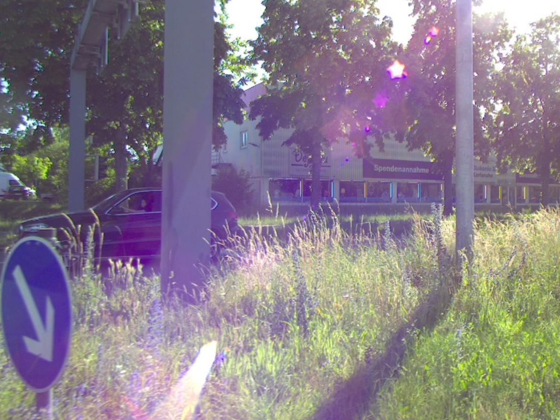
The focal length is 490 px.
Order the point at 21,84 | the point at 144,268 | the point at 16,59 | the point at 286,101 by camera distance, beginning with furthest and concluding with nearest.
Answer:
the point at 286,101 → the point at 21,84 → the point at 16,59 → the point at 144,268

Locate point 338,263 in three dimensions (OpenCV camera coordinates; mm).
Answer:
(619, 537, 5065)

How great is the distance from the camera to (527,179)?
47406mm

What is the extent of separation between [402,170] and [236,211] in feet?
98.6

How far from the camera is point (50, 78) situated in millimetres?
19886

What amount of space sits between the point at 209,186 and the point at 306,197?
27844mm

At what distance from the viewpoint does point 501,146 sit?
37093 millimetres

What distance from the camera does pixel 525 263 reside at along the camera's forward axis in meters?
6.08

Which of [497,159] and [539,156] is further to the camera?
[497,159]

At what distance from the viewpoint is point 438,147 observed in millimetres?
28649

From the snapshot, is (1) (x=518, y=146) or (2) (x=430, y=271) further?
(1) (x=518, y=146)

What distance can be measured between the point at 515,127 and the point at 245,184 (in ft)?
66.5

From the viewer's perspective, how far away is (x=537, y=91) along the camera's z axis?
33187mm

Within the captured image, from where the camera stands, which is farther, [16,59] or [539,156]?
[539,156]

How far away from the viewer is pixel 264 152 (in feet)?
113

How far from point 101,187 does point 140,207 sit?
19.6 meters

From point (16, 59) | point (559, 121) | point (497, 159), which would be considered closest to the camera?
point (16, 59)

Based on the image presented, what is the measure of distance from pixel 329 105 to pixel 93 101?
11819 mm

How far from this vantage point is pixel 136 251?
11310 mm

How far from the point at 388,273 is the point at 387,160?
34298 mm

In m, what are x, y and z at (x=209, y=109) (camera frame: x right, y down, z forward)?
(-0.77, -1.07, 5.44)

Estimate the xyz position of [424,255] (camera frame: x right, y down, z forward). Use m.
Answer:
(1.64, 0.50, 5.44)

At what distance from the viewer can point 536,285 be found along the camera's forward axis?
17.2 feet
